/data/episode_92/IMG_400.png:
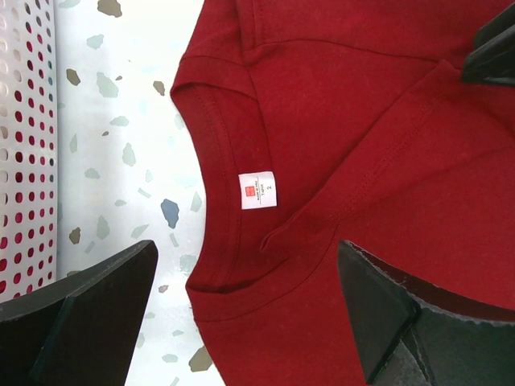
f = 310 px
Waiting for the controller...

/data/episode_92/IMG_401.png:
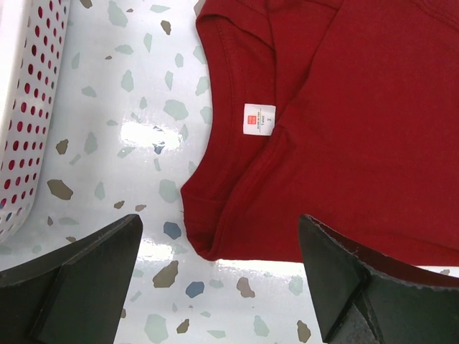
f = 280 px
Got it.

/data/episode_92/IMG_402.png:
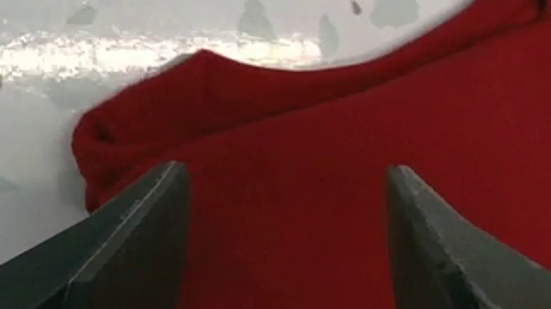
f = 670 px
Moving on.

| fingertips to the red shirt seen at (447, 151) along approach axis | 5.6 cm. |
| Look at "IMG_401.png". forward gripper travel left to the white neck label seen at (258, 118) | 10.6 cm. |
